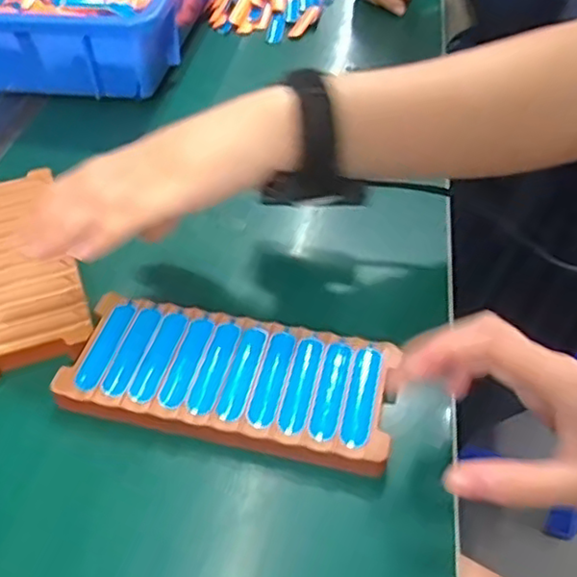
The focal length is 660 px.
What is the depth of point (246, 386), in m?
0.347
